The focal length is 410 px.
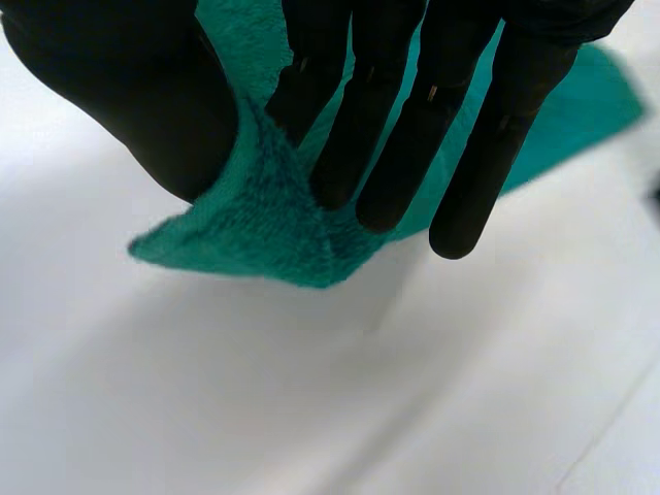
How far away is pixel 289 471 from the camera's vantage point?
178 millimetres

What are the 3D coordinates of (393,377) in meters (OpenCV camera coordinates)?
(0.033, 0.066, 0.200)

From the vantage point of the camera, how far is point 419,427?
19.5cm

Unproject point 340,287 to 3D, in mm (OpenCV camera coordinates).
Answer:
(7, 22, 208)

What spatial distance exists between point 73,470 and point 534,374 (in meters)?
0.224

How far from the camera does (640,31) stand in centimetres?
35.2

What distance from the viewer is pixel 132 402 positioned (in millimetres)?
174

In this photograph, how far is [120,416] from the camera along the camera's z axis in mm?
171

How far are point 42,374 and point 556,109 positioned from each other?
34.1 centimetres

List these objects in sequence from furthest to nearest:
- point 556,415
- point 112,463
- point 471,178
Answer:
point 556,415 > point 112,463 > point 471,178

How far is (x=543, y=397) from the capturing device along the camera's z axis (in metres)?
0.216

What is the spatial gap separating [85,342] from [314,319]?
0.103 meters

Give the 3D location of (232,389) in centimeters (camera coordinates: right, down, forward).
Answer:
(-4.2, 6.6, 18.4)

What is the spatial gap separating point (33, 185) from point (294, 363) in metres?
0.151

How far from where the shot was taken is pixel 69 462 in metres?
0.164

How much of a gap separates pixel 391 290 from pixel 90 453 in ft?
0.502

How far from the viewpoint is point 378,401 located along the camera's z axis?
0.639 ft

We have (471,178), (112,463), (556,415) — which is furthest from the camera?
(556,415)

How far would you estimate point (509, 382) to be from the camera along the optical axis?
0.702ft

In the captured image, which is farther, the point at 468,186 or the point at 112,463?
the point at 112,463

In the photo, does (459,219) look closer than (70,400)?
Yes

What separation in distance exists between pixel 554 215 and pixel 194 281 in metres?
0.218

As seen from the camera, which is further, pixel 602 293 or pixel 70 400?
pixel 602 293
